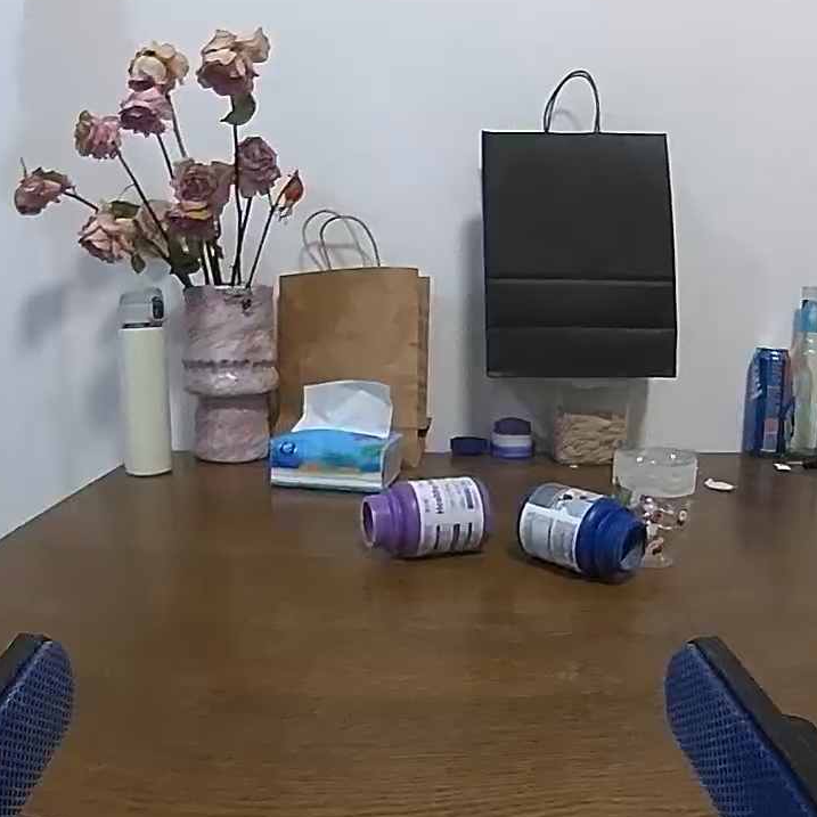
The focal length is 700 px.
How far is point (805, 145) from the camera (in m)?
0.890
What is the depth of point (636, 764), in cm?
28.8
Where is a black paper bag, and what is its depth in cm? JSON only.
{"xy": [576, 253], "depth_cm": 84.1}
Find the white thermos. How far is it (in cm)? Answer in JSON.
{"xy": [148, 384], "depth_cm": 84.5}
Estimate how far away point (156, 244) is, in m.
0.857
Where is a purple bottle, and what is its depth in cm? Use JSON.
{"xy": [427, 515], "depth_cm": 55.4}
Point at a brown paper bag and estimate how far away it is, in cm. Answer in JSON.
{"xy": [356, 338], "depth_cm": 93.1}
